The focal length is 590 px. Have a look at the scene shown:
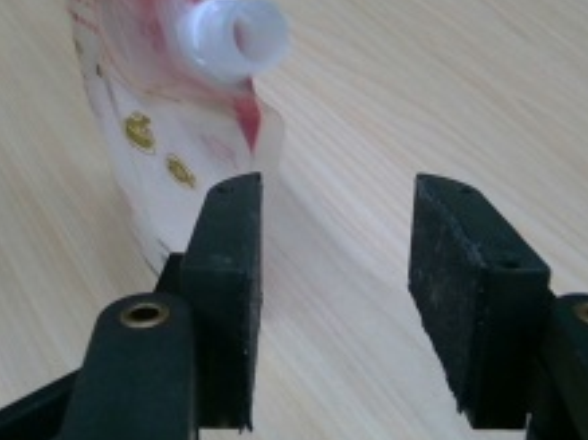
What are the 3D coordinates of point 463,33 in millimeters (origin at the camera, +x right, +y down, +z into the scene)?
(125, -138, 425)

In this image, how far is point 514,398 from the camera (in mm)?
80

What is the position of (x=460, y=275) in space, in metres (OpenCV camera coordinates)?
(0.023, 0.007, 0.081)

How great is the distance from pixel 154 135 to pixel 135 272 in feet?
0.416

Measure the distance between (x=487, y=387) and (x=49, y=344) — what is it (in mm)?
259

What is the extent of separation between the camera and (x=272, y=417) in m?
0.278

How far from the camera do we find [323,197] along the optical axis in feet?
1.125

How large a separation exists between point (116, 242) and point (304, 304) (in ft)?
0.355

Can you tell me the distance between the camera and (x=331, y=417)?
279 millimetres

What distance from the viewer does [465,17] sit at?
0.435m

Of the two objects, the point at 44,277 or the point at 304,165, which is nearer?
the point at 44,277

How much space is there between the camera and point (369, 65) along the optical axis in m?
0.403

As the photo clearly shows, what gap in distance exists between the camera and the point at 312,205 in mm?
340

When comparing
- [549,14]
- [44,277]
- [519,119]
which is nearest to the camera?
[44,277]

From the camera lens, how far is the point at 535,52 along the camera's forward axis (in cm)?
41.8

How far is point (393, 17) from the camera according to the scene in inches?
16.97

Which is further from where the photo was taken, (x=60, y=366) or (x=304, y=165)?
(x=304, y=165)

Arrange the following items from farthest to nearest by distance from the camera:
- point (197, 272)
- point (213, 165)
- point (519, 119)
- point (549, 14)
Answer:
point (549, 14) → point (519, 119) → point (213, 165) → point (197, 272)

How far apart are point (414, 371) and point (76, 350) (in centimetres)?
16.6

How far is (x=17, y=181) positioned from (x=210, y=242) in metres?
0.300

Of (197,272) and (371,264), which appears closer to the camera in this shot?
(197,272)

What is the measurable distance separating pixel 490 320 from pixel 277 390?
8.74 inches

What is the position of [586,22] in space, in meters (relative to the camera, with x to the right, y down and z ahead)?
(0.224, -0.151, 0.438)
